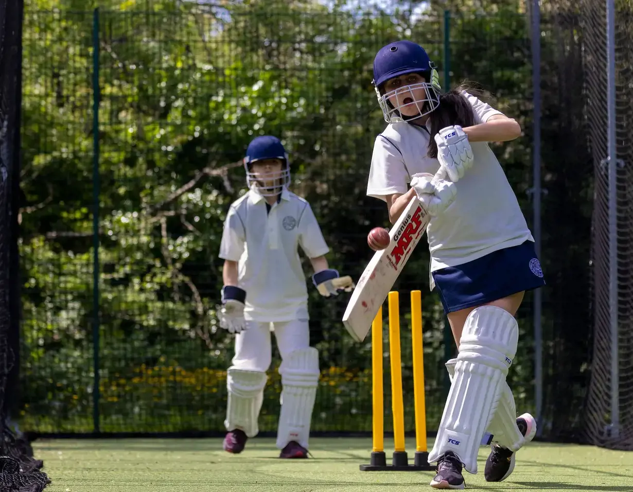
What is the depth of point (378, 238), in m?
6.93
